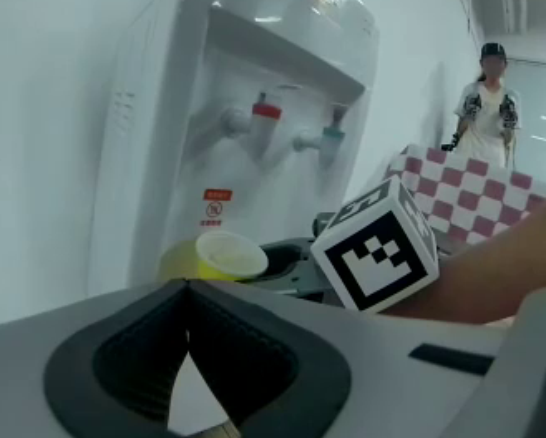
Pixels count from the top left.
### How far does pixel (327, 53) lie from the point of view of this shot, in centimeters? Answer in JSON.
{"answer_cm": 22.3}

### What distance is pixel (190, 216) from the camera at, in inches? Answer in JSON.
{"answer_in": 9.2}

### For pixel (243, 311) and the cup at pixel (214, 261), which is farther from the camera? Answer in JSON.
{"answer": "cup at pixel (214, 261)"}

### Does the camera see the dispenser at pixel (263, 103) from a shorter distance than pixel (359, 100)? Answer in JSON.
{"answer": true}

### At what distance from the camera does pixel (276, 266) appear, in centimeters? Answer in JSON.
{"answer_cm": 27.6}

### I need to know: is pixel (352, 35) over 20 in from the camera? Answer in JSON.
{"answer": false}

